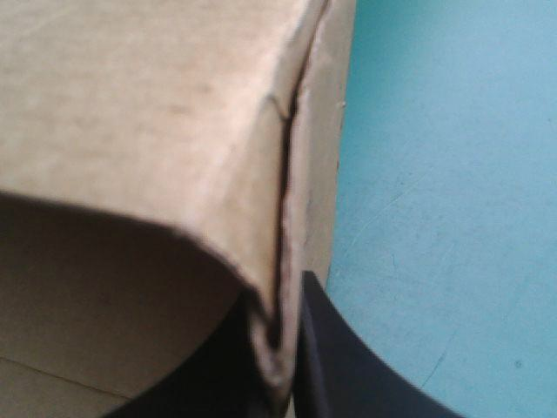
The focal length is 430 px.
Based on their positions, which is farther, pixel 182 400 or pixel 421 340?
pixel 421 340

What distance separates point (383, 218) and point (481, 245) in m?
0.058

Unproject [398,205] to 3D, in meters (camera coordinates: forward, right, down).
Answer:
(0.272, 0.076, 0.011)

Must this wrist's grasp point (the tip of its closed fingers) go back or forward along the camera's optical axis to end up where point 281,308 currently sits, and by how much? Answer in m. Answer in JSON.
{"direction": "back", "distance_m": 0.028}

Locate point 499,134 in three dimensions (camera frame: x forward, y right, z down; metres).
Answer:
(0.298, 0.152, -0.037)

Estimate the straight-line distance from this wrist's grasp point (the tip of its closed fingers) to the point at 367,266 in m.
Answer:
0.139

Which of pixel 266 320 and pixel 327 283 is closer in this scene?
pixel 266 320

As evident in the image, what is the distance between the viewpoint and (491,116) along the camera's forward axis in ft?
1.006

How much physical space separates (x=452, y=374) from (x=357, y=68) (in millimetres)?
225

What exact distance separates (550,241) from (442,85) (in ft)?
0.441

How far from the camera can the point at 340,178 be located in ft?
0.939

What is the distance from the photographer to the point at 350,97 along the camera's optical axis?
0.324 metres

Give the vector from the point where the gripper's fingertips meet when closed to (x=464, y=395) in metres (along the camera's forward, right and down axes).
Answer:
(0.091, 0.090, 0.070)

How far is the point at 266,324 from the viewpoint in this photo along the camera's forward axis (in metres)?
0.090

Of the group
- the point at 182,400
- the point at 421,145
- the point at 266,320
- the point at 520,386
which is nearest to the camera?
the point at 182,400

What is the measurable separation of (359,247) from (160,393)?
0.205 meters

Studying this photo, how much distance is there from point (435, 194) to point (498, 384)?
11.1cm

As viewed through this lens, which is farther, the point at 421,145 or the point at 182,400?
the point at 421,145

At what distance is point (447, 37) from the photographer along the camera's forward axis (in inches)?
13.89

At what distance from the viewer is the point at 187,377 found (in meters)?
0.070

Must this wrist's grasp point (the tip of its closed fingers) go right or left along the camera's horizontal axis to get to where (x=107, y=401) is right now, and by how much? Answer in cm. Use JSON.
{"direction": "left", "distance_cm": 8.4}

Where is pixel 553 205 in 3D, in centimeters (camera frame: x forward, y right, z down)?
(26.6, 16.9, 1.1)

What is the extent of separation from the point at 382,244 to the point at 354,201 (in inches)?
1.31

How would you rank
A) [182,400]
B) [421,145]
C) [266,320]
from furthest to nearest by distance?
[421,145] > [266,320] > [182,400]

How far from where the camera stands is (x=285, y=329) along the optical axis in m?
0.092

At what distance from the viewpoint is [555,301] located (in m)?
0.236

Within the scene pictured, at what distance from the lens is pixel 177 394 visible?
0.211ft
